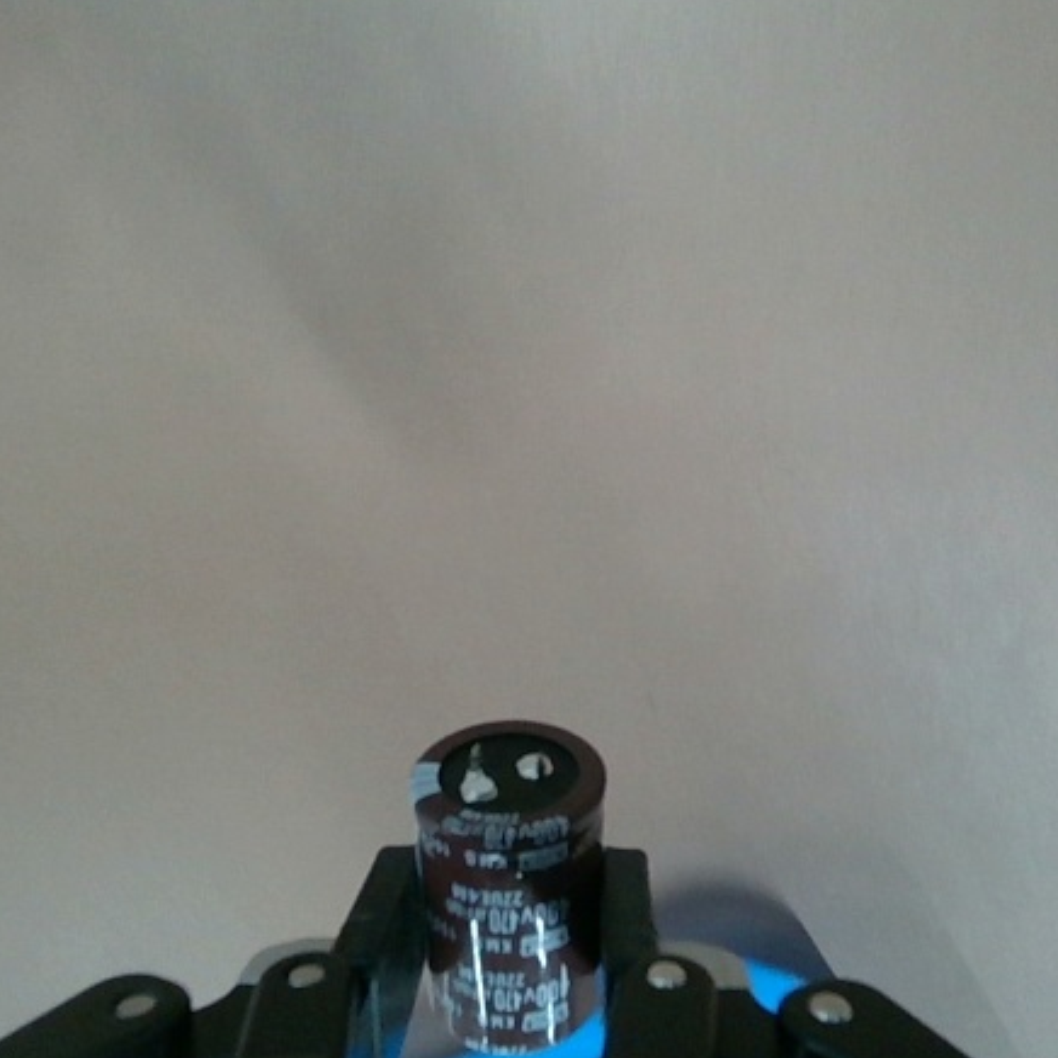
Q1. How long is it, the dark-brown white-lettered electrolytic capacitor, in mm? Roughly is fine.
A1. 51

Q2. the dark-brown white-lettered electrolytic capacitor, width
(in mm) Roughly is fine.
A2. 27

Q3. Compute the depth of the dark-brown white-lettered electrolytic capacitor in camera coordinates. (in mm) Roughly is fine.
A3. 132

